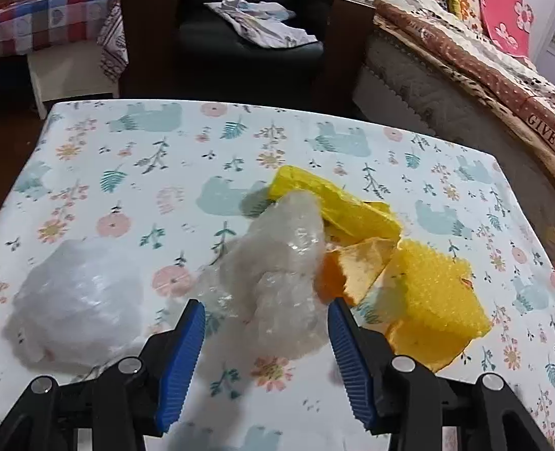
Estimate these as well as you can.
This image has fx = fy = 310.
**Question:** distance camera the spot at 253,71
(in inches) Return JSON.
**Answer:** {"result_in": 39.6}

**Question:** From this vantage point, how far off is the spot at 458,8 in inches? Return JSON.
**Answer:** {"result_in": 51.3}

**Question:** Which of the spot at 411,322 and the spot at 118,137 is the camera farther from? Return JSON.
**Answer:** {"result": "spot at 118,137"}

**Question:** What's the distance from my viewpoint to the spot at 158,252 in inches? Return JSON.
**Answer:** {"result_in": 7.0}

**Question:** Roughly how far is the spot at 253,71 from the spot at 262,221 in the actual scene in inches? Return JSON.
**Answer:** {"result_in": 39.3}

